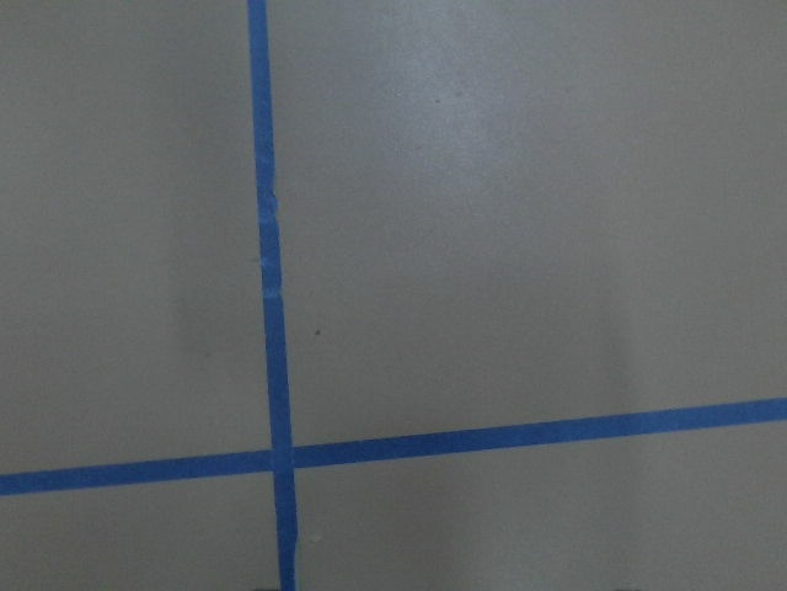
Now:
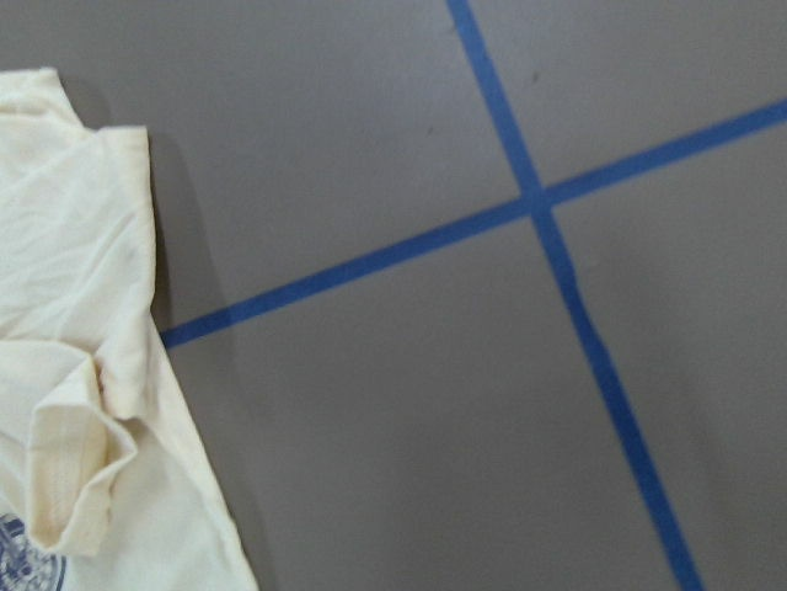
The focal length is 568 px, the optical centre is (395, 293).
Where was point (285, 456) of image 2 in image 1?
out of view
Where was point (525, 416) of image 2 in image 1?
out of view
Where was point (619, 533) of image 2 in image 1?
out of view
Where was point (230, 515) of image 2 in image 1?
out of view
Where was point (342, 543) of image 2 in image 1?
out of view
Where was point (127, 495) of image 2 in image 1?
out of view
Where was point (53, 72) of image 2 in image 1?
out of view
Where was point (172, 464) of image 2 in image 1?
out of view
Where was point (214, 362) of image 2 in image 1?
out of view
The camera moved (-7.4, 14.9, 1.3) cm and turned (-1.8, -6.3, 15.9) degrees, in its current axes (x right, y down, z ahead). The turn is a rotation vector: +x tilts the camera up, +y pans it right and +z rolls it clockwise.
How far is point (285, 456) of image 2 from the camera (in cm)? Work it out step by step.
Match in image 1: out of view, so can't triangulate
Estimated depth ≈ 27.0 cm
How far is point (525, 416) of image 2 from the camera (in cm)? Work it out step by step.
Match in image 1: out of view, so can't triangulate
Estimated depth ≈ 25.2 cm
